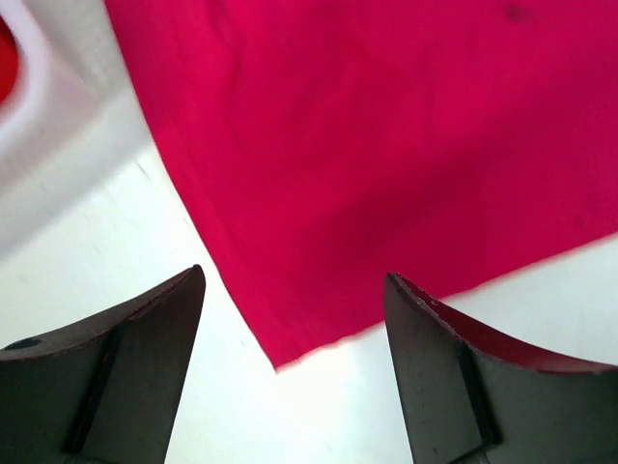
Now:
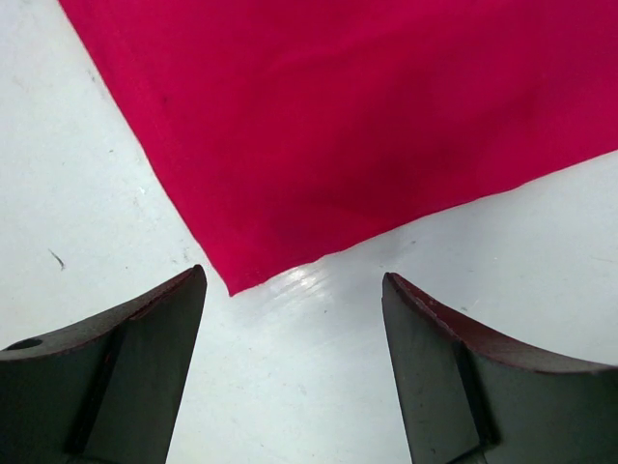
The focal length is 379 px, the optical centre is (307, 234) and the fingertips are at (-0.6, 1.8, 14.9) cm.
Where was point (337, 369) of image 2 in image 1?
[359, 433]
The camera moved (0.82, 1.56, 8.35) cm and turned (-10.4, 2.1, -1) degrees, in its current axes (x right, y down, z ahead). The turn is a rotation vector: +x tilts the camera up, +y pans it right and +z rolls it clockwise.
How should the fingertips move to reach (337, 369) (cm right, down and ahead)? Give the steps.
In image 1: (359, 433)
Lens distortion: small, but the parallax is too slight for a reliable depth
Depth ≈ 23.6 cm
Right of the camera = (x − centre x) × depth ÷ focal length = (337 − 307) × 23.6 ÷ 379 = 1.9 cm
Down from the camera = (y − centre y) × depth ÷ focal length = (369 − 234) × 23.6 ÷ 379 = 8.4 cm
Offset = (right, down, depth) − fingertips = (1.9, 8.4, 23.6) − (-0.6, 1.8, 14.9) = (2.5, 6.6, 8.7) cm
Between the fingers? no
